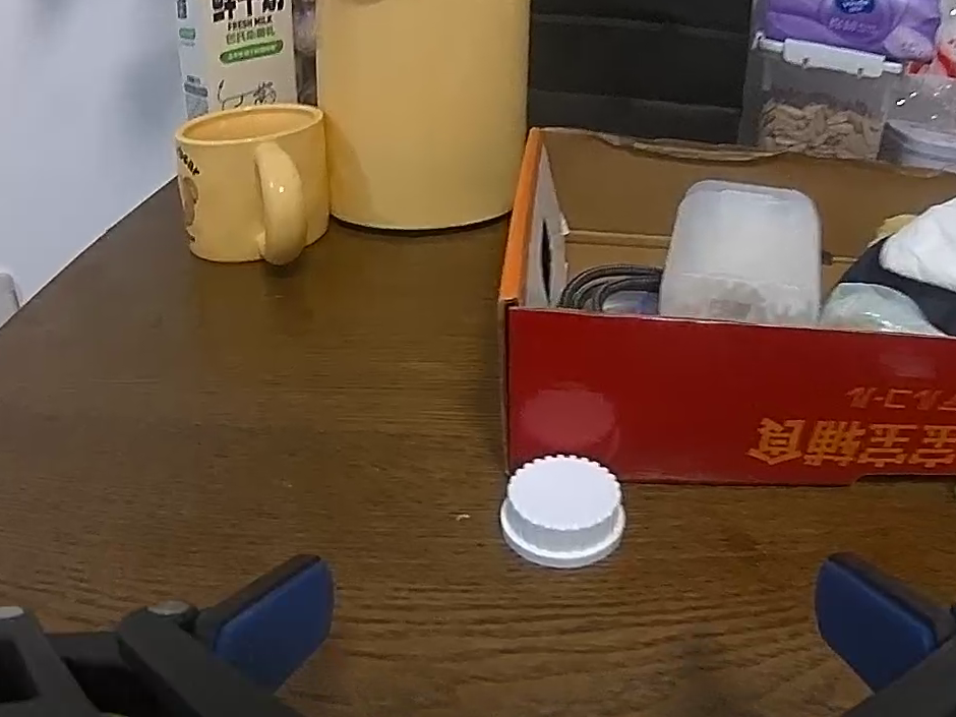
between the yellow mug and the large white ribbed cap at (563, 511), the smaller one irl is the large white ribbed cap.
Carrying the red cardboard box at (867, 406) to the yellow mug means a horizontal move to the left in the frame.
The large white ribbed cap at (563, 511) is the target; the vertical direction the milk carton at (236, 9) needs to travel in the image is down.
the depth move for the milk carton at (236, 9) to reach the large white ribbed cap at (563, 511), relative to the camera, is closer
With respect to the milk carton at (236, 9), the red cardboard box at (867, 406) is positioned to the right in the frame.
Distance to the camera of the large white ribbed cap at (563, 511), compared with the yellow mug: closer.
